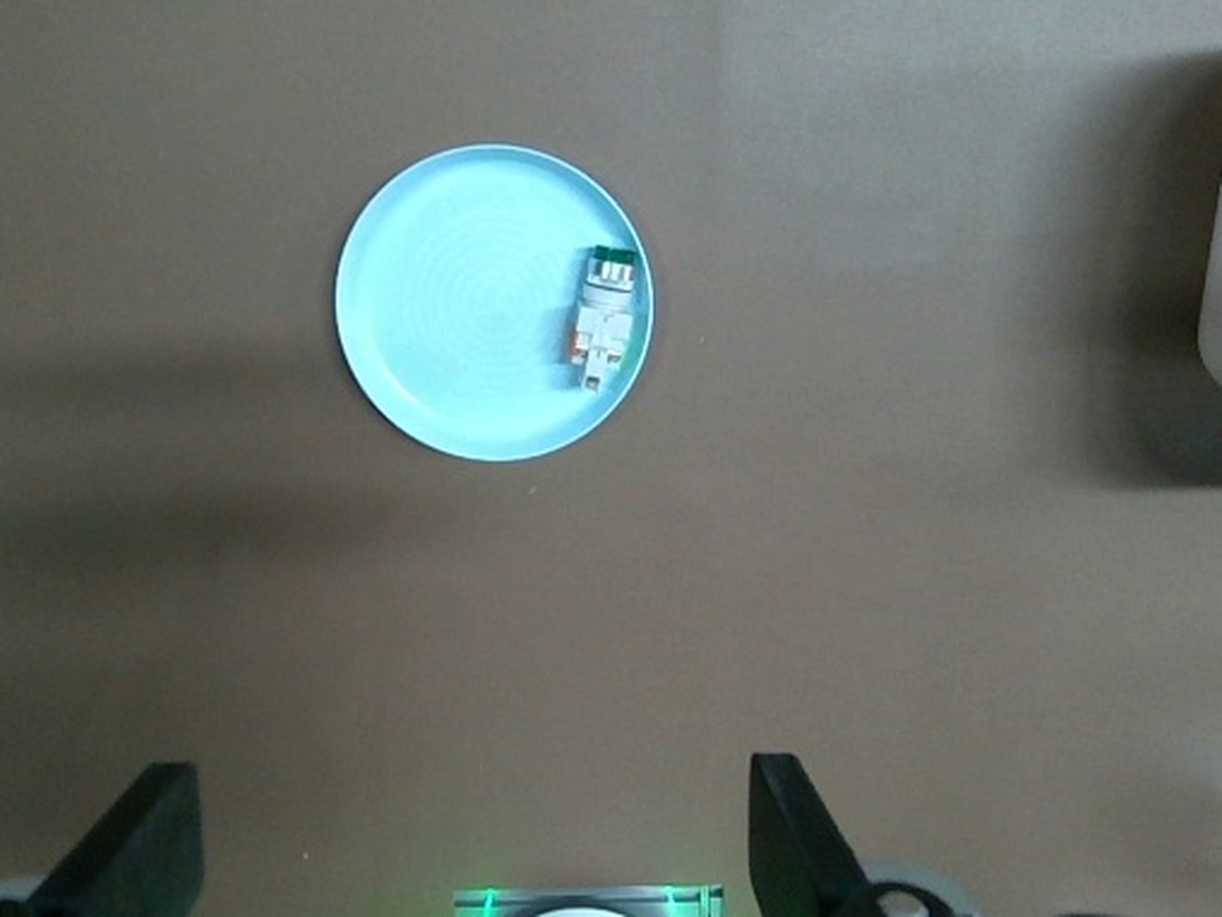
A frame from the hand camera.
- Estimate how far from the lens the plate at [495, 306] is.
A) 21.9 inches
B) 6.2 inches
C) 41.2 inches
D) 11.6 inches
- A
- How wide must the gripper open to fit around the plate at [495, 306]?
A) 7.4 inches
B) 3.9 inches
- A
